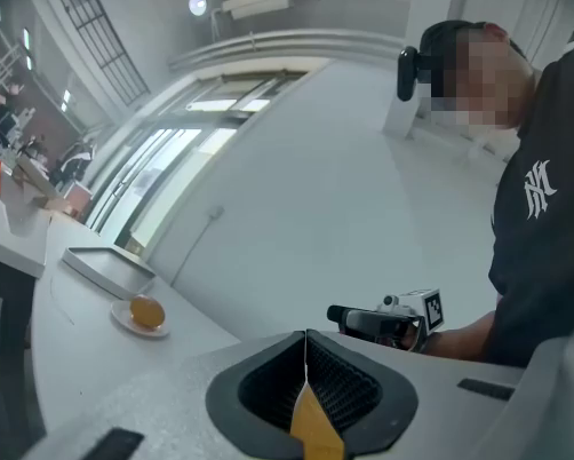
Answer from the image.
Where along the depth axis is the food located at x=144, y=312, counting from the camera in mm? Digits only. 326
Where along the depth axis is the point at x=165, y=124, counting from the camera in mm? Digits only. 2569
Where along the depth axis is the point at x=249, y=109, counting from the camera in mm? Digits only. 2270
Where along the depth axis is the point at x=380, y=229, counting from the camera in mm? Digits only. 870
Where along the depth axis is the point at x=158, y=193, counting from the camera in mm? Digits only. 1800
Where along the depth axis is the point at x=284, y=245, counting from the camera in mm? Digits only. 910
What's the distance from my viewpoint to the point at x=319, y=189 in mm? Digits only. 1041
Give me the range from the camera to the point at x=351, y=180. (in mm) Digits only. 1043
